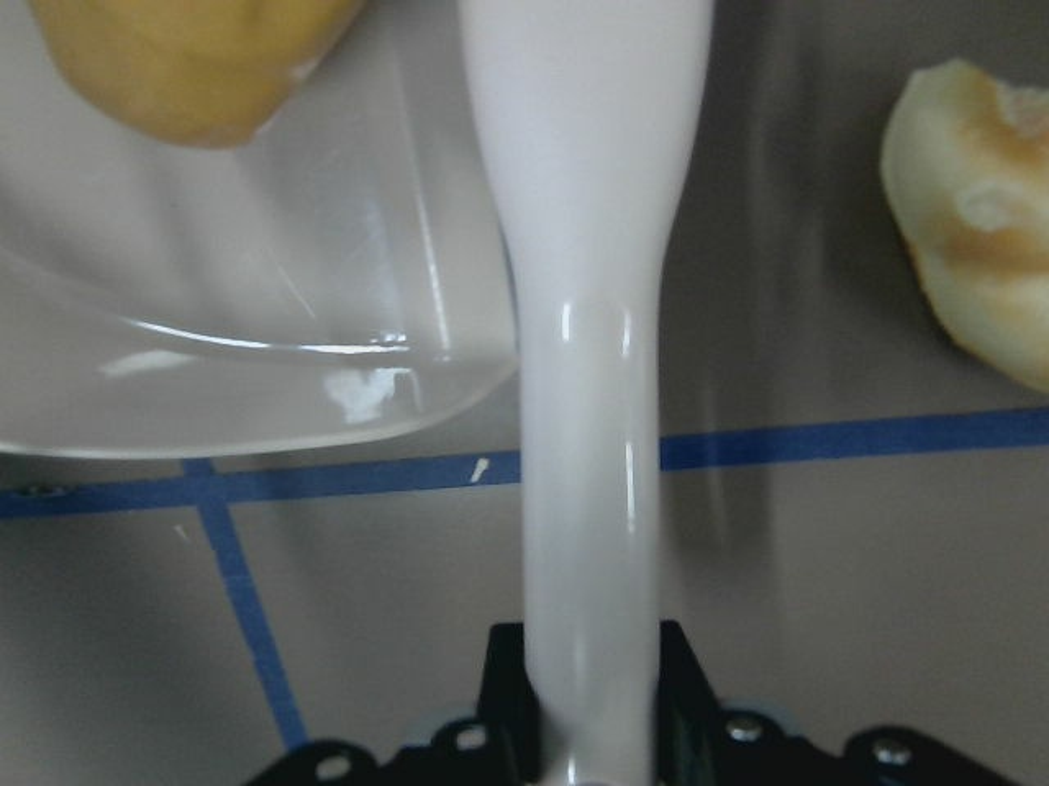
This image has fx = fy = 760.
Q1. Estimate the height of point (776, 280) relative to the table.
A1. 0.0 cm

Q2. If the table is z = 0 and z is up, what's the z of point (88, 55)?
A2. 2.6 cm

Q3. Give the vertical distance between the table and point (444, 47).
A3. 0.0 cm

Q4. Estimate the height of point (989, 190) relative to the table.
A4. 2.9 cm

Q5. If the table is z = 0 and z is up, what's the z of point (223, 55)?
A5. 2.7 cm

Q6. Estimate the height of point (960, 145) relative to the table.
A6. 2.5 cm

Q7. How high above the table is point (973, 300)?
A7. 2.4 cm

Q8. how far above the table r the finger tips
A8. 5.1 cm

